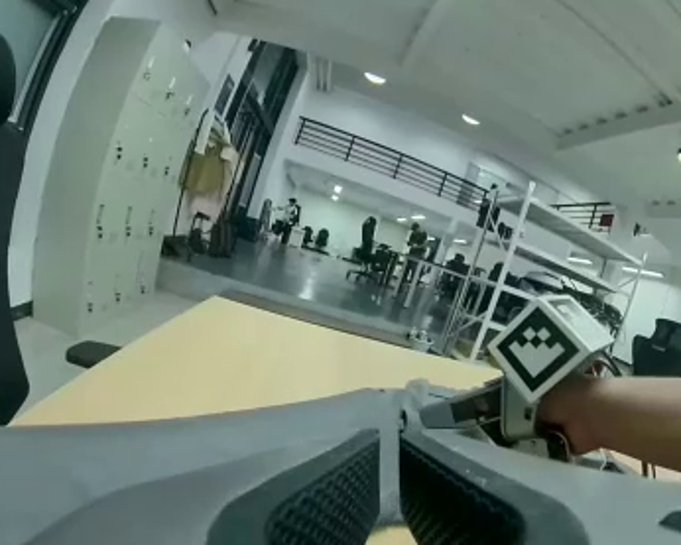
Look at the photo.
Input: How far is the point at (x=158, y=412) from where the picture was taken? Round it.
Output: 1 foot.
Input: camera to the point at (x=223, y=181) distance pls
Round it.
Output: 11 feet.
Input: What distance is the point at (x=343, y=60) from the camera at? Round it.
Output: 8 feet.
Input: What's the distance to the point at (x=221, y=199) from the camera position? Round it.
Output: 12 feet.
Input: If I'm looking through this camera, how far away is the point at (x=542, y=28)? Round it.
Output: 5 feet.
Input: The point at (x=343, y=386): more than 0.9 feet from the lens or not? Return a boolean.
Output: True
